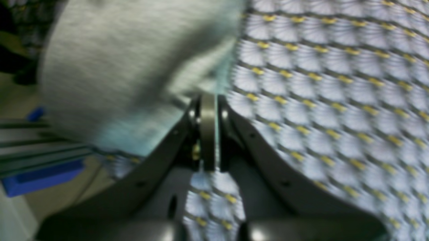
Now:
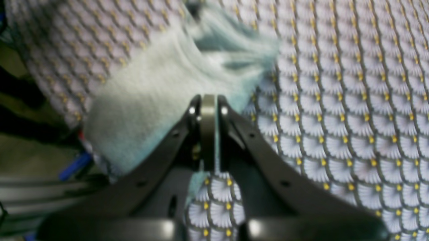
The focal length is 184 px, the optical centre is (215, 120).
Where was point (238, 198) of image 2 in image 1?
hidden
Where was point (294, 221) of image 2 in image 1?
on the gripper
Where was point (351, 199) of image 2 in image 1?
[361, 187]
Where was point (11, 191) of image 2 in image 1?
out of view
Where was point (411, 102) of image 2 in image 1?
out of view
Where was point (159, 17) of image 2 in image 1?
out of view
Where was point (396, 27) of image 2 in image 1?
out of view
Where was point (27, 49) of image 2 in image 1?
out of view
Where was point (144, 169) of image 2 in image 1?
on the gripper
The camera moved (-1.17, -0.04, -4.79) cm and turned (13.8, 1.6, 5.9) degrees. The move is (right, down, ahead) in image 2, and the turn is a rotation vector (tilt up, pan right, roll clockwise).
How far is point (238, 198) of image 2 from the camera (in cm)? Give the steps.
Same point in image 1: hidden, so can't triangulate
Estimated depth ≈ 22.4 cm
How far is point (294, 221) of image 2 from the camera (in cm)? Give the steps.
Same point in image 1: it moves with the camera, so can't triangulate
Estimated depth ≈ 3.9 cm
